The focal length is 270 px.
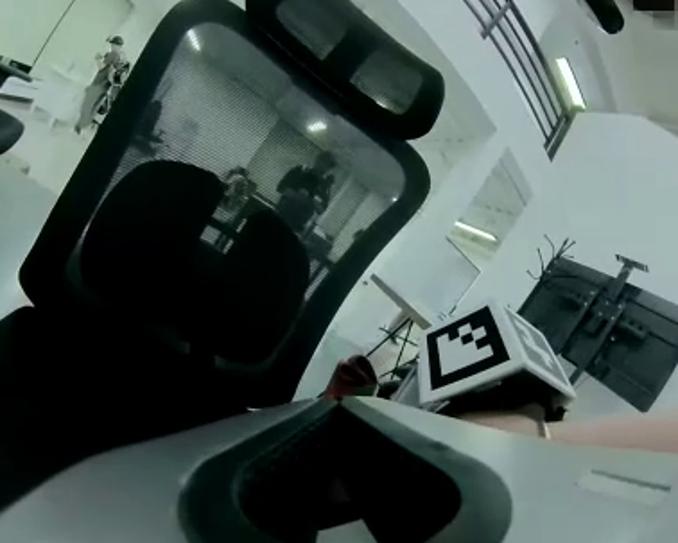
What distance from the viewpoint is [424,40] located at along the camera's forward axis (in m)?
1.608

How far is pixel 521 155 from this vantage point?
2238mm

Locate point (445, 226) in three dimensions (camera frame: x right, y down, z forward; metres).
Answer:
(0.935, -0.393, 2.269)

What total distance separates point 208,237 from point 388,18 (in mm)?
2318

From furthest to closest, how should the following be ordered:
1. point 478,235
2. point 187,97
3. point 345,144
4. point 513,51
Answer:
point 478,235 > point 513,51 > point 345,144 > point 187,97

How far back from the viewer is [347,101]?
40.0cm

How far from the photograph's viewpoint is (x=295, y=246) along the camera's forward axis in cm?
40.8

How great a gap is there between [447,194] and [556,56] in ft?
10.205

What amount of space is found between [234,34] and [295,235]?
1.084ft

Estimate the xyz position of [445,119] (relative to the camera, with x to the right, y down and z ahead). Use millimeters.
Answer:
(1262, -1806, 2837)

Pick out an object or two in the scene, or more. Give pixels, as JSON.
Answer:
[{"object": "mesh backrest", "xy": [223, 235]}]

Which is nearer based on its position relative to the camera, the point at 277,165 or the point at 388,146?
the point at 277,165

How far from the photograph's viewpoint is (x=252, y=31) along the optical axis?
0.324 m

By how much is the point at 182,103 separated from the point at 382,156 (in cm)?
32.5

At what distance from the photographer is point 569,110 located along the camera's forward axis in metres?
2.501

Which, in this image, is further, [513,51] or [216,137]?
[513,51]

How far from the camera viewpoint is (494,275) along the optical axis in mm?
2516

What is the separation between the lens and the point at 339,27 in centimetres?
35.1
